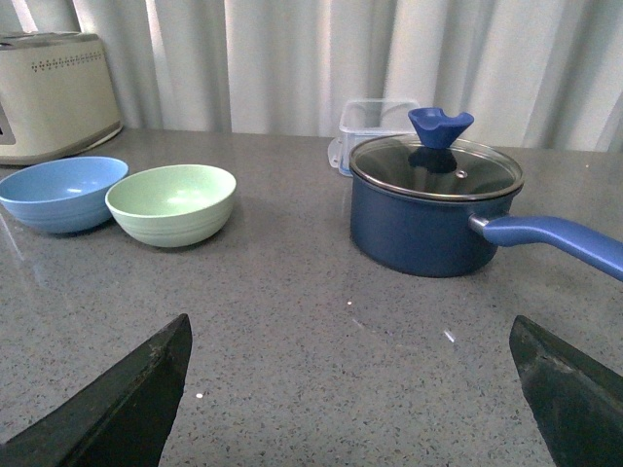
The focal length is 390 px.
The sideways correction needed to align the end effector with the blue bowl near (51, 209) is 27.9 cm to the left.
With respect to the fingers, the green bowl near (167, 206) is located on the left.
Along the tool axis, the blue bowl near (51, 209) sits beyond the tool tip by 28.3 cm.
